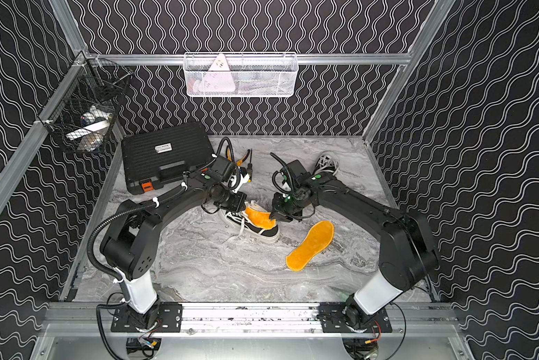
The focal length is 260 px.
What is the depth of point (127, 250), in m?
0.482
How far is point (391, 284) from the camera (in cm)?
49.7
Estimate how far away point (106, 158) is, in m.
1.151
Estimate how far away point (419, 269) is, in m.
0.466
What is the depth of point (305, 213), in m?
0.982
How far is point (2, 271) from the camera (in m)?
0.617
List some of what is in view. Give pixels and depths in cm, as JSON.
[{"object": "black plastic tool case", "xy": [150, 159], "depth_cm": 105.7}, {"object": "aluminium front rail", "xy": [67, 321], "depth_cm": 76.2}, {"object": "white items in black basket", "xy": [90, 138], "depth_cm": 83.9}, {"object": "pink triangular card", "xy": [213, 82], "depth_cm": 89.6}]
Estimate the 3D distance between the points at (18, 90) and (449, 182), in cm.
123.3
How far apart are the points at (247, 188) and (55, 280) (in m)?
0.714
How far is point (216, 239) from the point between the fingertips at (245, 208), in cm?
15.8
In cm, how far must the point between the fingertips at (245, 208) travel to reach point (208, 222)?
16.6
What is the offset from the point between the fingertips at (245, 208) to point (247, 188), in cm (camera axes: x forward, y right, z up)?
16.0, 1.7, 5.1
